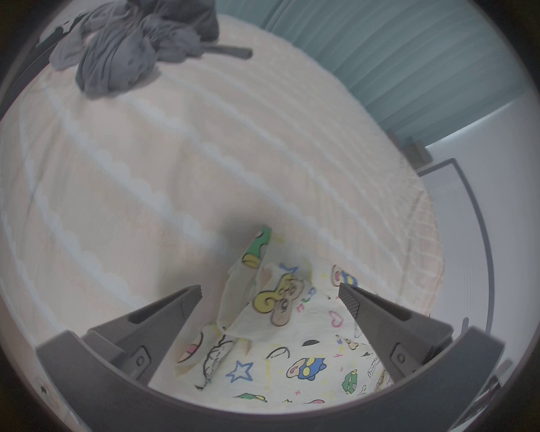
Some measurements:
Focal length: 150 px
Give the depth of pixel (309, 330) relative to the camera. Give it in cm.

around 11.0 cm

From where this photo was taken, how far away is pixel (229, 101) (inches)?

around 6.9 in

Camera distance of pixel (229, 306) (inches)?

around 4.0 in

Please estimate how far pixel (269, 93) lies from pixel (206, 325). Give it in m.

around 0.357 m

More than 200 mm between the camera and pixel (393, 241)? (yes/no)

yes

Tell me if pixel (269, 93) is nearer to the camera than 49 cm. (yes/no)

yes

